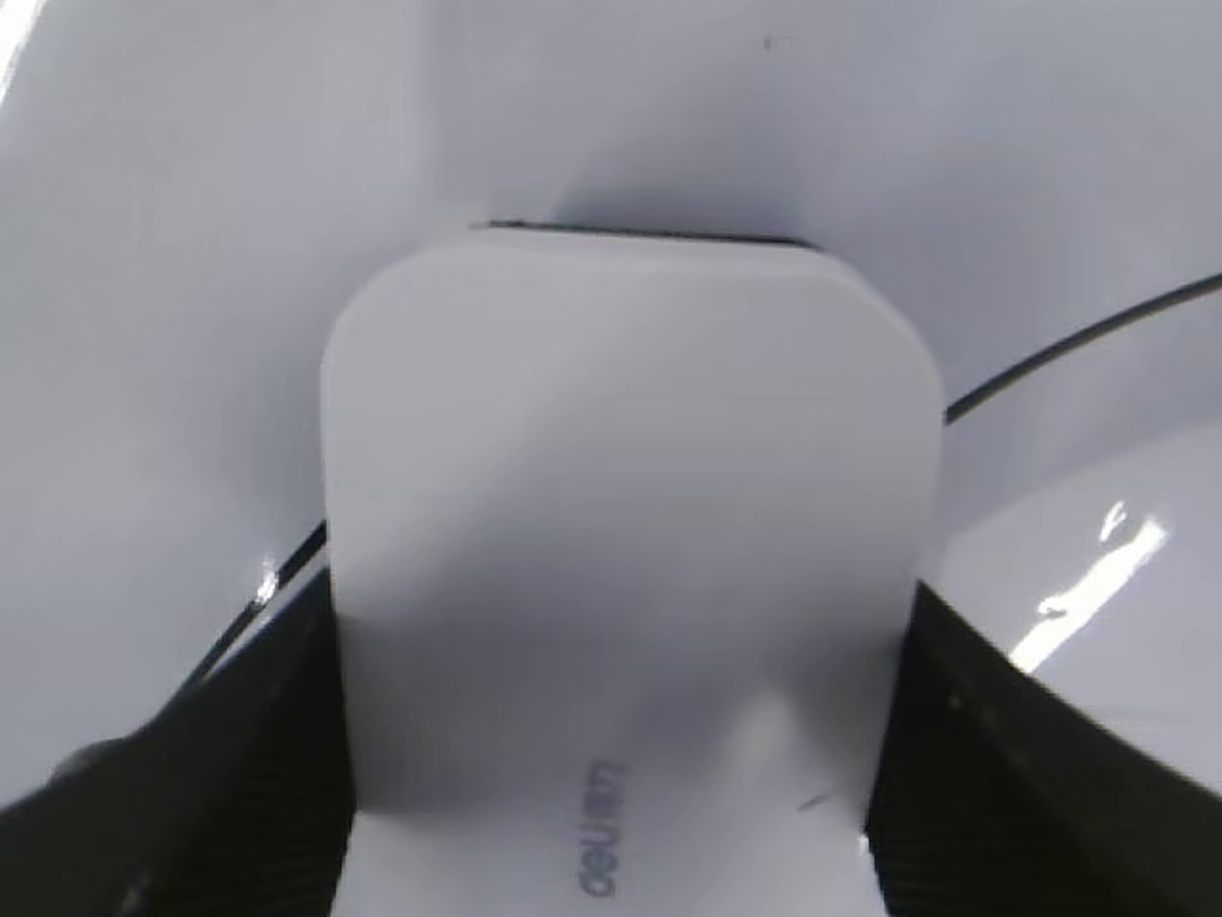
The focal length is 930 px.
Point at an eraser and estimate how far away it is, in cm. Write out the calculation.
Position in the image: (631, 440)
Opposite edges: (331, 569), (915, 569)
Size in pixels = 915 - 331 = 584 px
Actual size ≈ 6.1 cm
Depth = focal length · actual size / size in pixels = 930 · 6.1 / 584 = 9.7 cm
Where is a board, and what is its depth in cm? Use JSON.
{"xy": [631, 117], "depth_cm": 12.1}
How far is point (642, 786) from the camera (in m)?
0.107
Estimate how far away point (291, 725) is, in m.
0.086
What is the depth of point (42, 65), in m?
0.125
